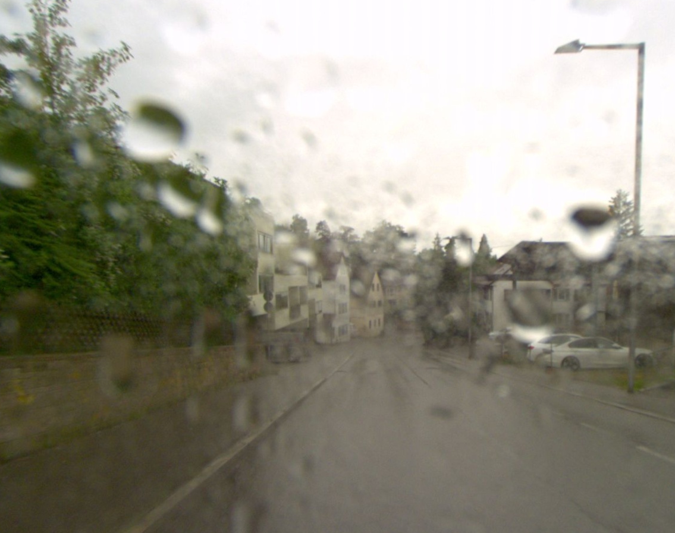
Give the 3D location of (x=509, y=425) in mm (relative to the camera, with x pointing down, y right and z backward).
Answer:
(2849, 3110, -9143)

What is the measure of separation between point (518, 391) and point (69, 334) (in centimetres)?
1130

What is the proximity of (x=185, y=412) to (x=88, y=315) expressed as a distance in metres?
2.72

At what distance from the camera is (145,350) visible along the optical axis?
1066 centimetres

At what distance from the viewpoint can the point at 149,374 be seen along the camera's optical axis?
1043cm

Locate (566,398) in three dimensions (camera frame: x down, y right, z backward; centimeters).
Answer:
(327, 575, -1263)

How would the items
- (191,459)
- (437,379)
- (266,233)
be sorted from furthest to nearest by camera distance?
1. (266,233)
2. (437,379)
3. (191,459)

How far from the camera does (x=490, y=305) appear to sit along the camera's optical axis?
193ft

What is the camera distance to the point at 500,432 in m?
8.56

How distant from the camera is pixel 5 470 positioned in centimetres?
619

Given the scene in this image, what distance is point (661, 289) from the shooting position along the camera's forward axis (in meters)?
21.3

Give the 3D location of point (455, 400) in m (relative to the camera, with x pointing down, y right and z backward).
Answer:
(3.37, 3.02, -13.10)

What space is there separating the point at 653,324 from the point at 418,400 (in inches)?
565

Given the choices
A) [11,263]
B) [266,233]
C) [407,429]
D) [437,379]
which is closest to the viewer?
[11,263]

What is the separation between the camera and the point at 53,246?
891 cm

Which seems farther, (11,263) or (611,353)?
(611,353)

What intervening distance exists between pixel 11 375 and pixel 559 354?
62.8 feet

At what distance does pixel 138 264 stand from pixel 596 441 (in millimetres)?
9605

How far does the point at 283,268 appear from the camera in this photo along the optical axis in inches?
1881

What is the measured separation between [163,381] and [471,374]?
14.4m

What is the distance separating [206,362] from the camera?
1386cm

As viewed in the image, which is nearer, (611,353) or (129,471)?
(129,471)

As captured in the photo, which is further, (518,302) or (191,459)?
(518,302)
